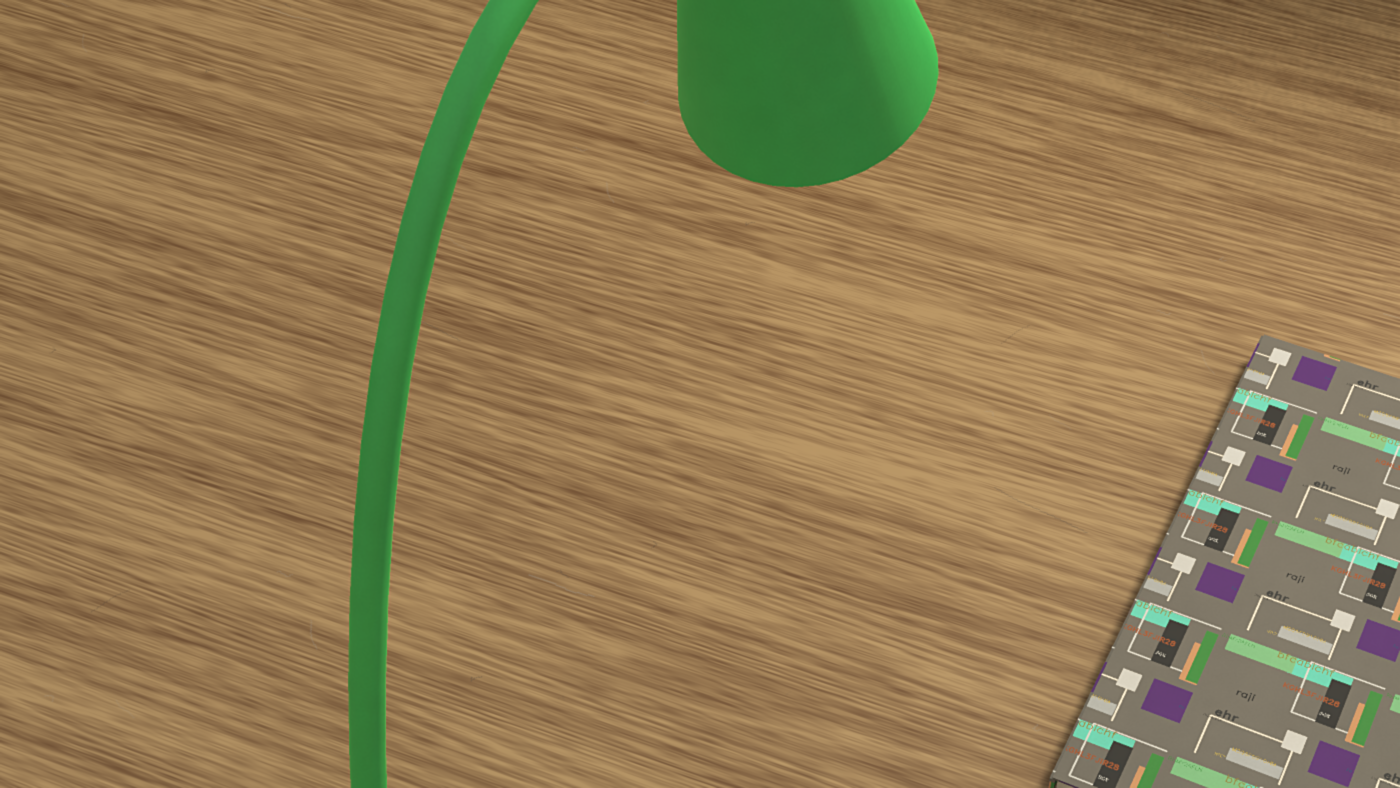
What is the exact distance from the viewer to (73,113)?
1.12 metres

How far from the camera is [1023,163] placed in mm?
1103

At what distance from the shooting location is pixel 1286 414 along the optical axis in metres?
0.98

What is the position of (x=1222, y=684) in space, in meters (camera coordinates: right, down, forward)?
(0.186, 0.104, 0.886)

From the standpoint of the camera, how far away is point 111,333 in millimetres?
1023

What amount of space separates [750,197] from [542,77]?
12.5 cm

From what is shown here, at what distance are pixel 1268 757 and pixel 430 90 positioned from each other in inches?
19.54

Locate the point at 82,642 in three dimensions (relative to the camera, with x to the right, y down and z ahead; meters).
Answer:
(-0.226, 0.091, 0.911)

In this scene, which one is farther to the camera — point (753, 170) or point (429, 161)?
point (753, 170)

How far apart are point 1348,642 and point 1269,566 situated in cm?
4.2

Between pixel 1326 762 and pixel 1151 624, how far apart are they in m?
0.08

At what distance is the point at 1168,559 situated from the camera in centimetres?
92.6

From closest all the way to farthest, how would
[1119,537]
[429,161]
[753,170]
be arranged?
[429,161] < [753,170] < [1119,537]

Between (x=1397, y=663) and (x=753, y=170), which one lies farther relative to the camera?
(x=1397, y=663)

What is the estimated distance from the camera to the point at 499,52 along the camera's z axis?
54.7cm

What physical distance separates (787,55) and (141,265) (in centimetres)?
49.3

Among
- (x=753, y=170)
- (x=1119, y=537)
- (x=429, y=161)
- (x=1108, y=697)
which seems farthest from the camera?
(x=1119, y=537)

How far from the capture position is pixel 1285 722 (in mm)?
875

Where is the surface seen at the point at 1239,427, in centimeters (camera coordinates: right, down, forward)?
(21.1, 1.3, 97.4)

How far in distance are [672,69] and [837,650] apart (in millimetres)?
345

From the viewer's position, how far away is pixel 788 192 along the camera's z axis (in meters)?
1.09

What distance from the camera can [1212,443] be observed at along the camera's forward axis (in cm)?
96.8
